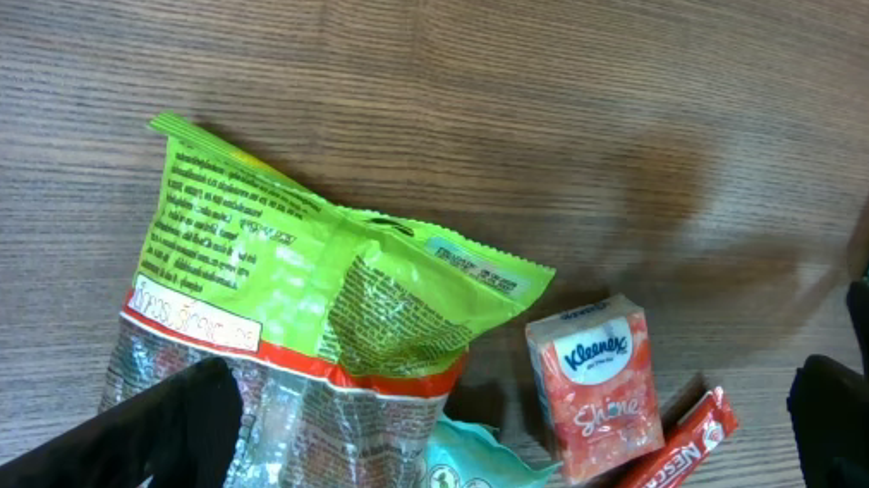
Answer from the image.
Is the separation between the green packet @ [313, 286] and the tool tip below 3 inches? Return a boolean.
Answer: false
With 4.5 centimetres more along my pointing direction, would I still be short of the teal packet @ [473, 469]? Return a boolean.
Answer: true
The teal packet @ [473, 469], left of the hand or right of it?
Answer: left
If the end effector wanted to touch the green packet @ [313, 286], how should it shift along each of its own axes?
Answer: left: 2.6 inches, down: 1.4 inches, forward: 3.1 inches
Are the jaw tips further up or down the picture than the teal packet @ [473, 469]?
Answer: up
